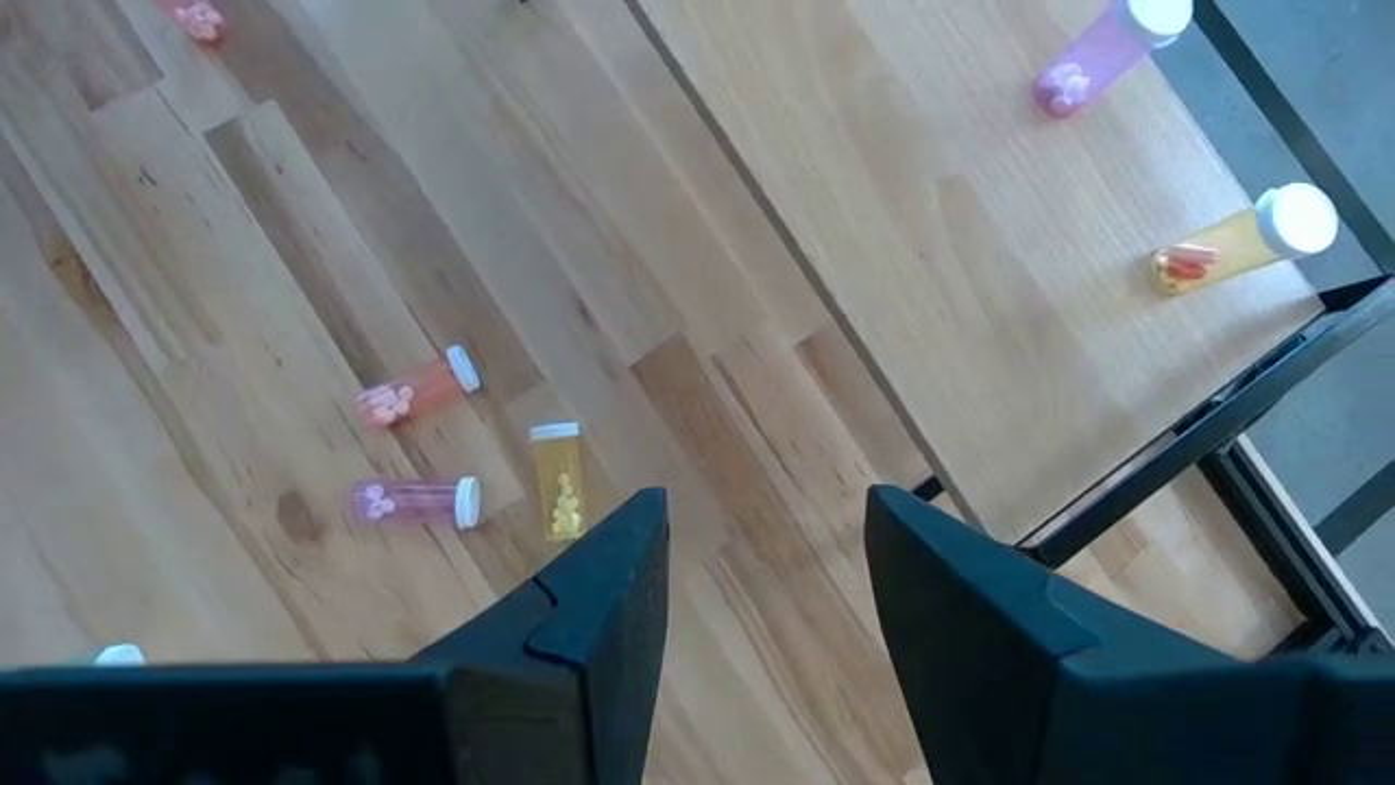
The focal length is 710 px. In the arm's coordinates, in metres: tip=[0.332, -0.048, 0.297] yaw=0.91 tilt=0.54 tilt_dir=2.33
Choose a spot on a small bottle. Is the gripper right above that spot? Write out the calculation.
Small bottle: at (1276, 230)
Where the gripper would land: (682, 515)
Offset right in the picture ≈ 0.199 m
Offset up in the picture ≈ 0.100 m
Picture right, in the arm's axes = (cos(yaw), sin(yaw)) = (cos(0.91), sin(0.91)) = (0.614, 0.790)
Picture up, in the arm's axes = (-sin(yaw), cos(yaw)) = (-0.790, 0.614)
Move = offset right × picture right + offset up × picture up = 0.199 × (0.614, 0.790) + 0.100 × (-0.790, 0.614) = (0.043, 0.219) m
Goal = tip + move = (0.332, -0.048) + (0.043, 0.219) = (0.375, 0.171) m
Distance to move = √(0.043² + 0.219²) = 0.223 m
Lined up (within 0.02 m)? 0.223 ≥ 0.02, so no
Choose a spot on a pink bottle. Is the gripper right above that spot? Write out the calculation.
Pink bottle: at (389, 500)
Where the gripper would land: (682, 515)
Offset right in the picture ≈ -0.163 m
Offset up in the picture ≈ 0.008 m
Picture right, in the arm's axes = (cos(yaw), sin(yaw)) = (cos(0.91), sin(0.91)) = (0.614, 0.790)
Picture up, in the arm's axes = (-sin(yaw), cos(yaw)) = (-0.790, 0.614)
Move = offset right × picture right + offset up × picture up = -0.163 × (0.614, 0.790) + 0.008 × (-0.790, 0.614) = (-0.106, -0.124) m
Goal = tip + move = (0.332, -0.048) + (-0.106, -0.124) = (0.226, -0.172) m
Distance to move = √((-0.106)² + (-0.124)²) = 0.163 m
Lined up (within 0.02 m)? 0.163 ≥ 0.02, so no
